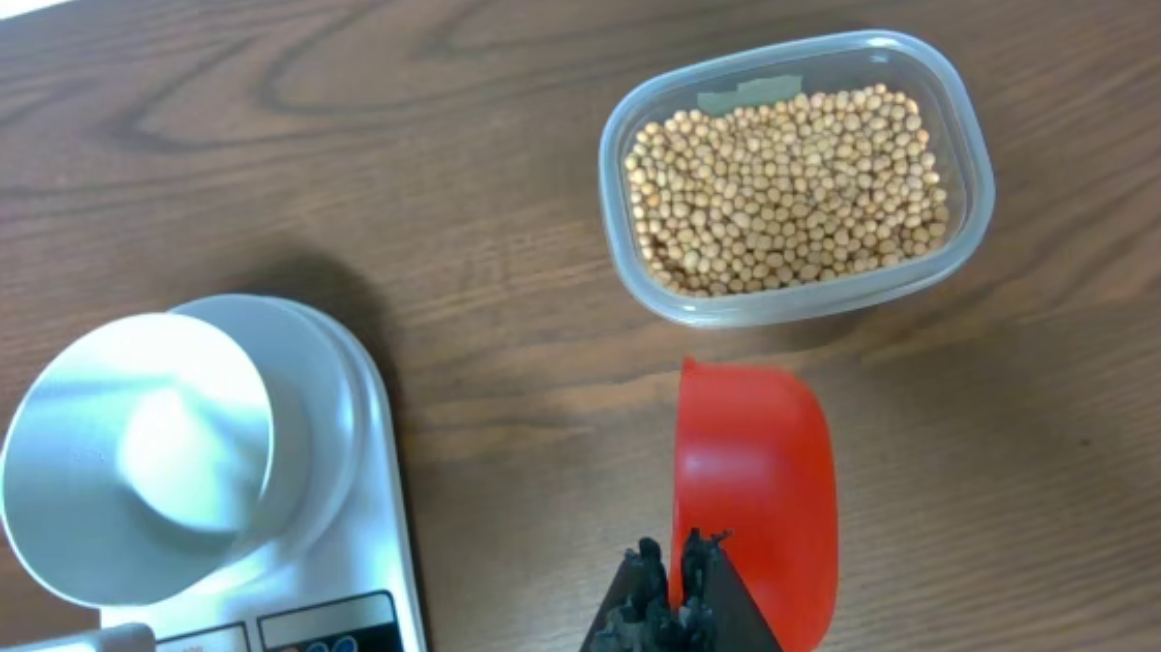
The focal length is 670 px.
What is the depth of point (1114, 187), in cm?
34.3
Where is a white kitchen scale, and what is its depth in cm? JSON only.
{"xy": [292, 640], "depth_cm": 31.3}
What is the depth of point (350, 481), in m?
0.31
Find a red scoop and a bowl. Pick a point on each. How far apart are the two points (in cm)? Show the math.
Red scoop: at (756, 485), depth ≈ 10.9 cm
Bowl: at (861, 58), depth ≈ 29.8 cm
Difference across the image ≈ 17.4 cm
Depth difference = 29.8 - 10.9 = 18.9 cm
Total distance = √(difference across the image² + depth difference²) = √(17.4² + 18.9²) = 25.7 cm
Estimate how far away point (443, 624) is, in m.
0.33
